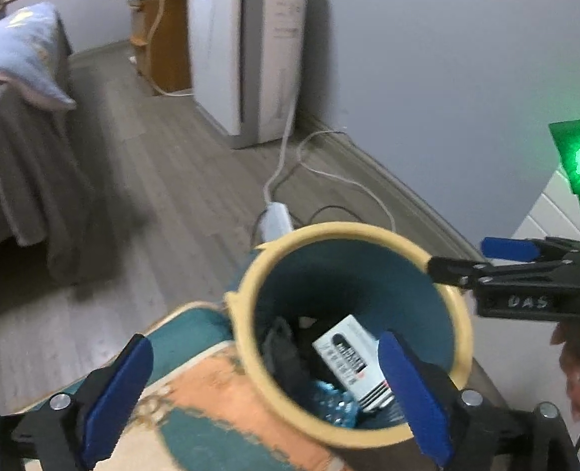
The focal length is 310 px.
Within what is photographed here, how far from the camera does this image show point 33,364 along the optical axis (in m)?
0.418

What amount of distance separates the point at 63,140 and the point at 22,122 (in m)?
0.215

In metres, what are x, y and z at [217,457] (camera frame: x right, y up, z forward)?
(-0.060, -0.191, 0.210)

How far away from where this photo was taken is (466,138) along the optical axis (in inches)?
22.81

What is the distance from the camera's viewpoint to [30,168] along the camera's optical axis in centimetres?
40.8

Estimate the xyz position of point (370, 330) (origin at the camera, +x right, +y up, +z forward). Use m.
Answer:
(0.133, -0.153, 0.476)

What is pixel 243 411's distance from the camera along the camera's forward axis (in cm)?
24.2

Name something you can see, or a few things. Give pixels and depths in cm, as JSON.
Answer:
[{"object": "white printed box", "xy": [350, 363], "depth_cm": 39.8}, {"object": "patterned rug", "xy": [217, 463], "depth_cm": 20.7}, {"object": "teal inner wall", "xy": [367, 283], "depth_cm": 42.9}, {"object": "blue wrapper", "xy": [335, 406], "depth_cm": 40.0}]

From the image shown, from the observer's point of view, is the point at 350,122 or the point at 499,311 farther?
the point at 350,122

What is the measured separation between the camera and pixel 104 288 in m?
0.568

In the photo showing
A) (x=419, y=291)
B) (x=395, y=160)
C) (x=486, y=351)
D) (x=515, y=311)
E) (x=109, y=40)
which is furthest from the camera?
(x=109, y=40)

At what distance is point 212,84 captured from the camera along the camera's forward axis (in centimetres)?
91.6

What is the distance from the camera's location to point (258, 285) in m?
0.311

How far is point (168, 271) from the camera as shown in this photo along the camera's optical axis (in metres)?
0.621

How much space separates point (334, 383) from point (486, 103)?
23.77 inches

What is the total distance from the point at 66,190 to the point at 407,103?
834 millimetres

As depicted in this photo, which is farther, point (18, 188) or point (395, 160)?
point (395, 160)

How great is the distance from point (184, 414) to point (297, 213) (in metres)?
0.599
